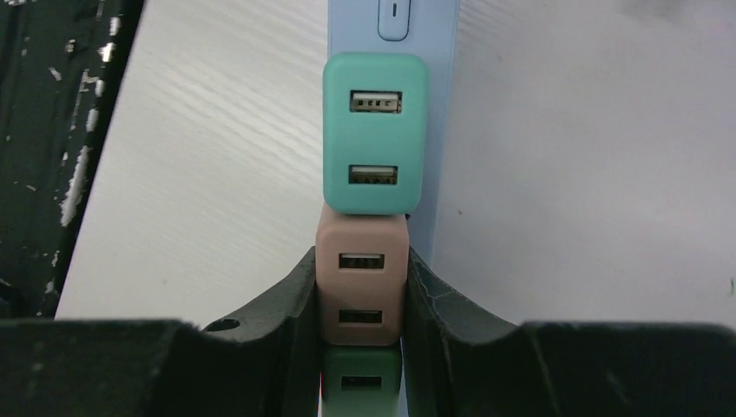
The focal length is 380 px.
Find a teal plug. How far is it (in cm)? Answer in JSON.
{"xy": [374, 82], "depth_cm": 8.7}
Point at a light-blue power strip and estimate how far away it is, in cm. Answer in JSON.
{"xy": [394, 26], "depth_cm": 12.1}
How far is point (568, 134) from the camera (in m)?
0.167
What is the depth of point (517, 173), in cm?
17.3
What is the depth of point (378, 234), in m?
0.099
